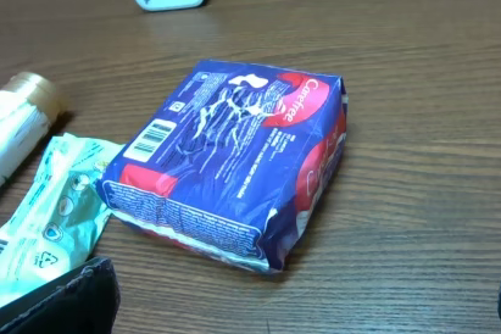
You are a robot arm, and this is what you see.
- How far do I need to slide sideways to line up with the purple pack at x=216, y=179? Roughly is fine. Don't use digits.
- left: five centimetres
- How far do I need to slide sideways to line up with the green packet at x=43, y=244? Roughly is fine. Don't use digits.
- left: sixteen centimetres
- depth of the purple pack at x=216, y=179
Roughly is fine. Don't use digits.
- twenty-two centimetres
